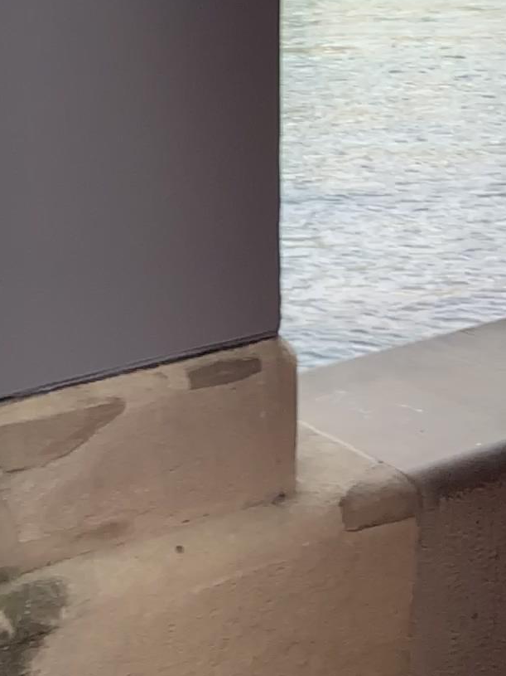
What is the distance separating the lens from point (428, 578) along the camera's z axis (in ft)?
6.15

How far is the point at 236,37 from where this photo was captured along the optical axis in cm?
156

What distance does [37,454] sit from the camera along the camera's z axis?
5.08 ft

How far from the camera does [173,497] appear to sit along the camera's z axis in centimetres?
167

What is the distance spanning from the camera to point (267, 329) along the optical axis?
170cm

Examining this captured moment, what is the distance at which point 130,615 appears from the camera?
162 cm

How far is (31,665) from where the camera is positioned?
1.55 metres

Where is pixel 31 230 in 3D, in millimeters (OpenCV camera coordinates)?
(-251, -122, 1482)

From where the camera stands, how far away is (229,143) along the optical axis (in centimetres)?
160

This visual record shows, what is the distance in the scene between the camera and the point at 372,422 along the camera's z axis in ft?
6.45
